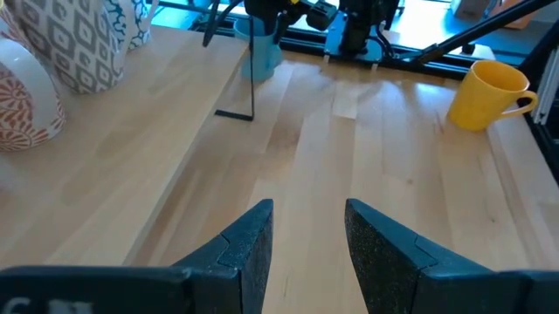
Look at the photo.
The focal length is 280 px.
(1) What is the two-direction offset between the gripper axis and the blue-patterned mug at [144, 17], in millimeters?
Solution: 181 millimetres to the left; 104 millimetres up
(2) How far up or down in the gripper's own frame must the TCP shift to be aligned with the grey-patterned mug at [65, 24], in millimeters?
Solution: 83 millimetres up
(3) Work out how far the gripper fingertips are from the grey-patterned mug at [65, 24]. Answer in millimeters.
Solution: ~273 millimetres
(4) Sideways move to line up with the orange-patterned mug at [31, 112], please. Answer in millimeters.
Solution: 210 millimetres to the left
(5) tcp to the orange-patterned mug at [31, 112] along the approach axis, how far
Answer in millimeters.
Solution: ~125 millimetres
